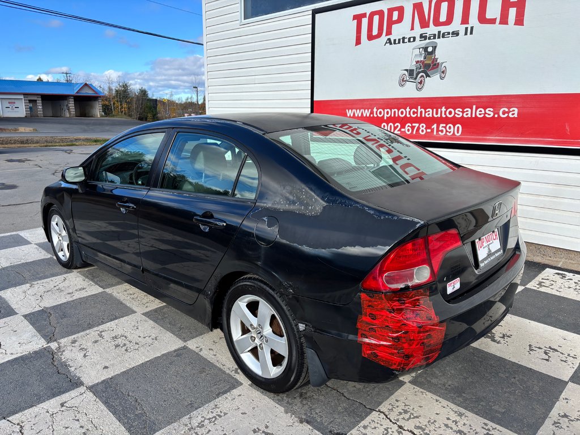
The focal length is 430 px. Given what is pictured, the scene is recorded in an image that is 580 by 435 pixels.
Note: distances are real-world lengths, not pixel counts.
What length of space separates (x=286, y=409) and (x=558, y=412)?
1457 millimetres

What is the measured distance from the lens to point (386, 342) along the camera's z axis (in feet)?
6.43

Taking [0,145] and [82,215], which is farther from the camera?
[0,145]

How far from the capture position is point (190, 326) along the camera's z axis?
3283 mm

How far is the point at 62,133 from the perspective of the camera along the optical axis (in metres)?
33.5

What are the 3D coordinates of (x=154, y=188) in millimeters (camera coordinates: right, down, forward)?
(-986, -212, 3143)

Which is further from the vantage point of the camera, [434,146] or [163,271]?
[434,146]

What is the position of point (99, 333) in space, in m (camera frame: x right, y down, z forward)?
(-1.40, 0.85, 3.19)

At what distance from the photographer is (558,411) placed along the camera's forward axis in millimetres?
2326

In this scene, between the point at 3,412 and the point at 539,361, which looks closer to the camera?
the point at 3,412

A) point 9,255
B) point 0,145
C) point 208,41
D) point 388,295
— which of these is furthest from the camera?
point 0,145

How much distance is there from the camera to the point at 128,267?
3.42 metres

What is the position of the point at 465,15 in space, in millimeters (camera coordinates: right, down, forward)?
(2109, -2421, 5184)

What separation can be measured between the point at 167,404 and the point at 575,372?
247 cm

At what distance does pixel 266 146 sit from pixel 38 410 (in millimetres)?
1923

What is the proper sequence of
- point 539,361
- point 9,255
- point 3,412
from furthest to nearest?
point 9,255 → point 539,361 → point 3,412

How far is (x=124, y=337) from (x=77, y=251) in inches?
56.1

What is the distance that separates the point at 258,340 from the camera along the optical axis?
2479mm

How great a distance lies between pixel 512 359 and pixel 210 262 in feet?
6.72

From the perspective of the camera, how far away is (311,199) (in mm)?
2230

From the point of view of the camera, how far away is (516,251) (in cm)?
270

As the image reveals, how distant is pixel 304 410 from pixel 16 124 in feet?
168

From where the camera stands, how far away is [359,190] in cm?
229
